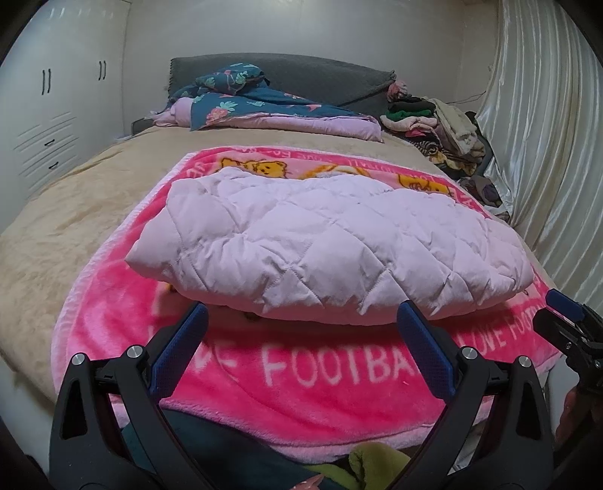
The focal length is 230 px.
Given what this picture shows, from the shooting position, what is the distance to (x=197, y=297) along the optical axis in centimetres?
19.5

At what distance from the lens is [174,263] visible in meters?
0.182

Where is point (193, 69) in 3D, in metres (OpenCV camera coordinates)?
(-1.011, -1.596, 1.554)

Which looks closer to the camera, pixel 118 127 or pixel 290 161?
pixel 290 161

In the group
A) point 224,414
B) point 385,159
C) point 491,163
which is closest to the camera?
point 224,414

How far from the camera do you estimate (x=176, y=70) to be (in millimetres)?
1536

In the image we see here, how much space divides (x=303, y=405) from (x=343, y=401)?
0.135ft

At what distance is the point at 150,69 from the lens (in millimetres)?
1586

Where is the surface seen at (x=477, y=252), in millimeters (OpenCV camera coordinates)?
(261, 18, 271)

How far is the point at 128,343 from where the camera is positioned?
0.188 metres

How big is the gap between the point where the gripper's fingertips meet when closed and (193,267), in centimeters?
11.0

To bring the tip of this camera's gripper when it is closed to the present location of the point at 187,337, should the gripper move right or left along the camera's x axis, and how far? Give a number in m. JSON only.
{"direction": "left", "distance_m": 0.050}

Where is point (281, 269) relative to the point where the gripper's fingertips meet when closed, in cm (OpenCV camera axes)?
(-1.7, -0.8, 7.3)

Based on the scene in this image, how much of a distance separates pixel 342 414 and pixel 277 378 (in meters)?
0.077

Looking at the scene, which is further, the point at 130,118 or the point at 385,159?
the point at 130,118

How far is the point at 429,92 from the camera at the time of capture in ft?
6.214

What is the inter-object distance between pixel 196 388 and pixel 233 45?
2.573 meters

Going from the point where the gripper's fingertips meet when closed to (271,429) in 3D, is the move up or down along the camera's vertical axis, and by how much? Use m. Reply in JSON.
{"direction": "down", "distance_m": 0.133}

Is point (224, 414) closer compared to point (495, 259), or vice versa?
point (224, 414)

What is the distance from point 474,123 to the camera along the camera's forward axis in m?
1.539

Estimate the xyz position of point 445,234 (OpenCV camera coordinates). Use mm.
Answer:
(195, -8, 270)

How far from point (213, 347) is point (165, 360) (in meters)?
0.180

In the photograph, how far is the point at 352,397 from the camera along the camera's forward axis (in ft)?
0.643

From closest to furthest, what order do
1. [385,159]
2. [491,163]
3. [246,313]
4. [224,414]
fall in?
[224,414], [246,313], [385,159], [491,163]

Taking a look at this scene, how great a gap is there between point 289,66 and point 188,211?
215.1 cm

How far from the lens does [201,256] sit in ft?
0.627

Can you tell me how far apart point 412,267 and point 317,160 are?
615 millimetres
